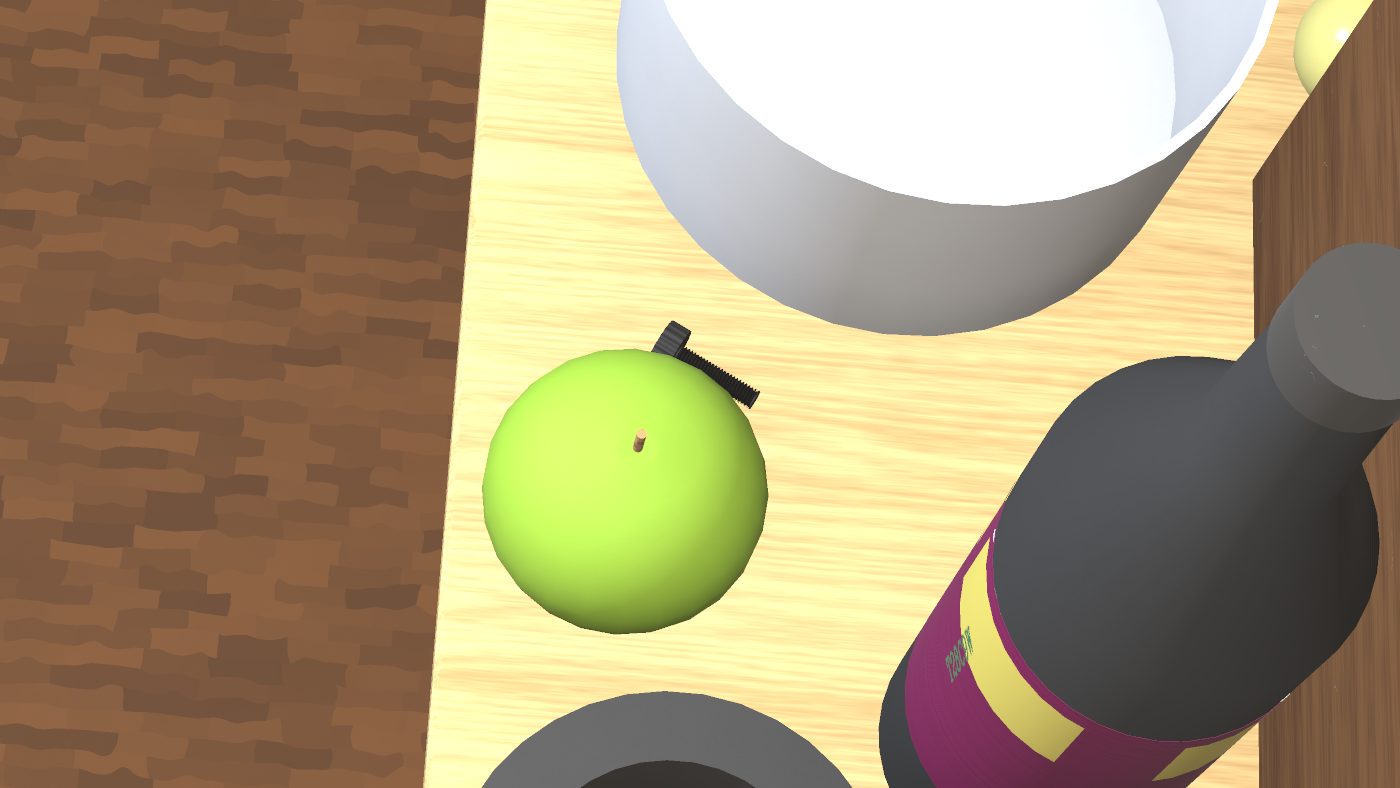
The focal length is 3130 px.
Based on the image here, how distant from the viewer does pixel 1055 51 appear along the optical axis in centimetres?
90.4

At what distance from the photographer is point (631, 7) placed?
0.839 meters

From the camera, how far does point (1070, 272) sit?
0.855 metres

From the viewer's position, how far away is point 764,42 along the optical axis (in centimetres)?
89.4

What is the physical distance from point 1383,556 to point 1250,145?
0.191m

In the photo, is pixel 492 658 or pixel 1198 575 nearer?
pixel 1198 575

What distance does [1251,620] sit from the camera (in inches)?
24.79

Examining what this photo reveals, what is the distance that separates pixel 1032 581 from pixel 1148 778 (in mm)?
79

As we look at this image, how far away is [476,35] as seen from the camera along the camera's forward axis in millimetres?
1632

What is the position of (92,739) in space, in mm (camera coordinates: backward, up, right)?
(-1479, -163, -287)

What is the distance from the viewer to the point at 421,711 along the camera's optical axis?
150.2 cm

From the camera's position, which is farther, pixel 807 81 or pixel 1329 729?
pixel 807 81

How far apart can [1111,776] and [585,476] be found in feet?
0.501

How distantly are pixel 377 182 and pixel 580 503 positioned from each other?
2.764ft

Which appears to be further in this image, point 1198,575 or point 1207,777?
point 1207,777

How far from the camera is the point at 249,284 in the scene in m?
1.569

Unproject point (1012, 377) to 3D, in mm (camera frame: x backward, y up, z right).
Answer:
(-871, 5, 87)
